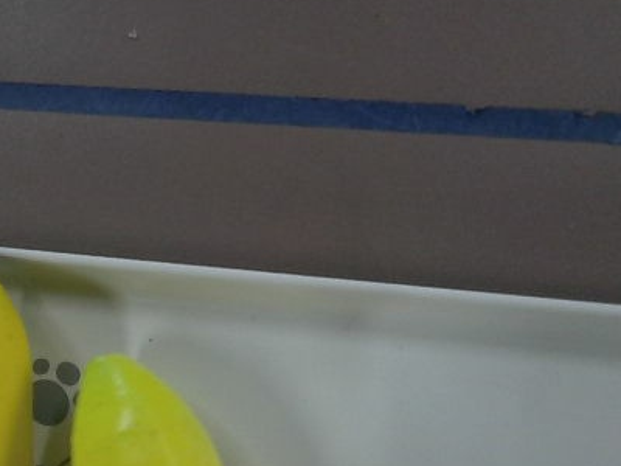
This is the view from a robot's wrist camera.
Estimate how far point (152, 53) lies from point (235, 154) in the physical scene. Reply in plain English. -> Going straight from point (235, 154) to point (152, 53) covers 2 in.
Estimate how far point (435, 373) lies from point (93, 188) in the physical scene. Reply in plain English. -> Going straight from point (93, 188) to point (435, 373) covers 5 in.
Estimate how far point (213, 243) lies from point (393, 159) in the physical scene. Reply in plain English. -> Going straight from point (393, 159) to point (213, 243) covers 2 in.
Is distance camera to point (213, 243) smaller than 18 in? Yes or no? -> Yes
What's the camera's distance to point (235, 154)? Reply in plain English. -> The image puts point (235, 154) at a depth of 9 in.
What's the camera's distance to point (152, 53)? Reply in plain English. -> The range from the camera to point (152, 53) is 9 in.
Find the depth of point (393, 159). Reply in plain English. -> Along the camera's viewing axis, point (393, 159) is 9 in out.
